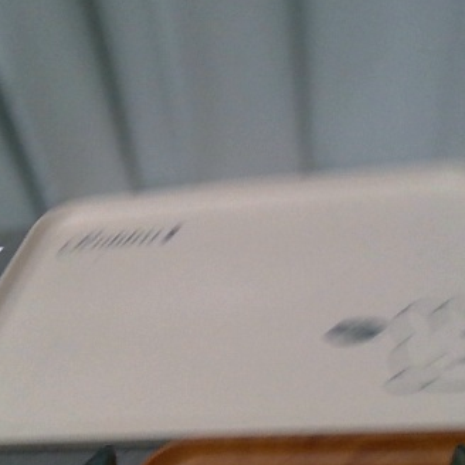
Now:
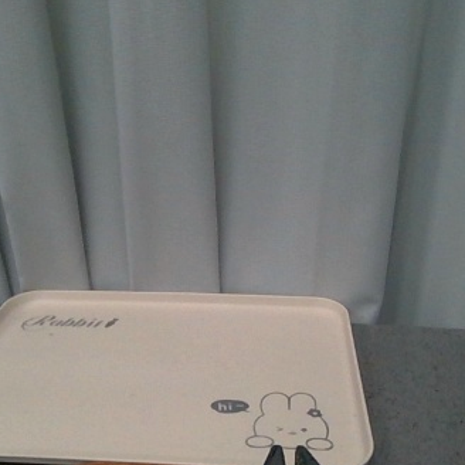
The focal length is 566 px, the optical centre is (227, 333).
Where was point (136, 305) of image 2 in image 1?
[200, 205]
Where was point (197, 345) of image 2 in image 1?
[291, 249]
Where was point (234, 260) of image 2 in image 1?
[324, 126]
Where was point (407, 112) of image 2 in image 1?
out of view
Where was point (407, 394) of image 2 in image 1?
out of view
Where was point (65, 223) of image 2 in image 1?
[92, 106]
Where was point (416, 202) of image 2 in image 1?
out of view
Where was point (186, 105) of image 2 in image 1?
out of view
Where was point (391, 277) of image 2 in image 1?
out of view
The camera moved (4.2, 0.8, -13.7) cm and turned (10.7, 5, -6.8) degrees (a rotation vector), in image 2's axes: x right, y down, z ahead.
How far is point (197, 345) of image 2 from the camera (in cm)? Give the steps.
Same point in image 1: (291, 249)
Lens distortion: small
Corrected for the turn = (291, 249) rotated by (-10.7, -5, 6.8) degrees = (244, 360)
Parallax in x = 244 - 197 = 47 px
Pixels from centre = 244 - 227 = 17 px
Depth = (focal length × move right - pixels from centre × move ahead) / parallax = (566 × 4.2 - 17 × (-13.7)) / 47 = (2377.2 - (-232.9)) / 47 = 2610.1 / 47 = 55.5 cm
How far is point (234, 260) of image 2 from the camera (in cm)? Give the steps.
Same point in image 1: (324, 126)
Lens distortion: small
Corrected for the turn = (324, 126) rotated by (-10.7, -5, 6.8) degrees = (287, 250)
Parallax in x = 287 - 234 = 53 px
Pixels from centre = 287 - 227 = 60 px
Depth = (focal length × move right - pixels from centre × move ahead) / parallax = (566 × 4.2 - 60 × (-13.7)) / 53 = (2377.2 - (-822)) / 53 = 3199.2 / 53 = 60.4 cm
